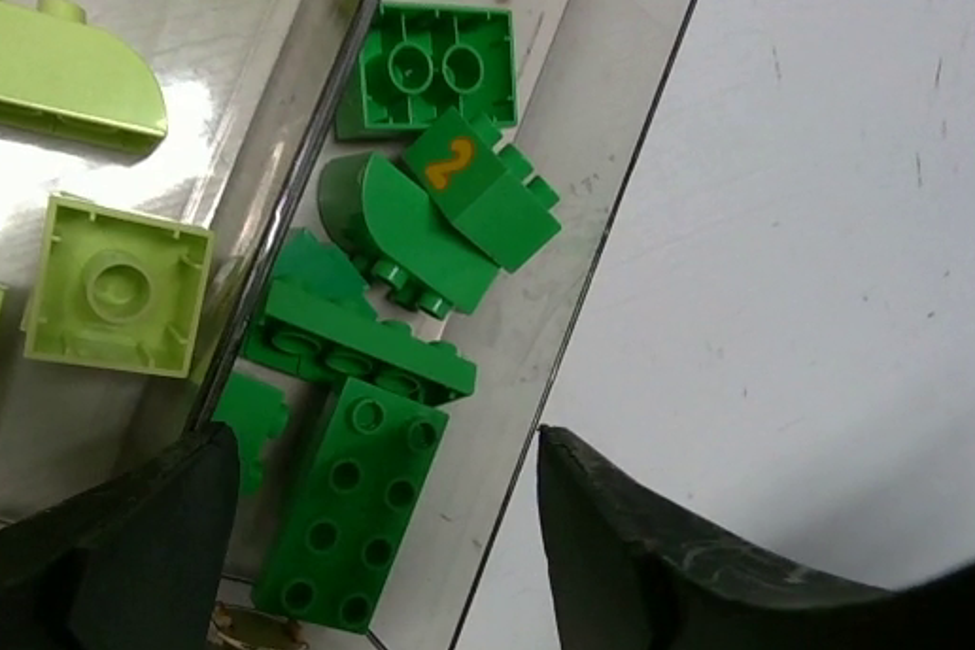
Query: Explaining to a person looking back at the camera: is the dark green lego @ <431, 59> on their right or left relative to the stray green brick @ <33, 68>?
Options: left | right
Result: left
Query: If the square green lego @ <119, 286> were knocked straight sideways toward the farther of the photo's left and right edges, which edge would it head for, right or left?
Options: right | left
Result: right
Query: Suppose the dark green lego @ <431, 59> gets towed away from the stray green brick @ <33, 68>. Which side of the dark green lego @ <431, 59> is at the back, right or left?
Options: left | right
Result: left
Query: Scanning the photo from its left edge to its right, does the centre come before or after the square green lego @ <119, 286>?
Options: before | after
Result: after
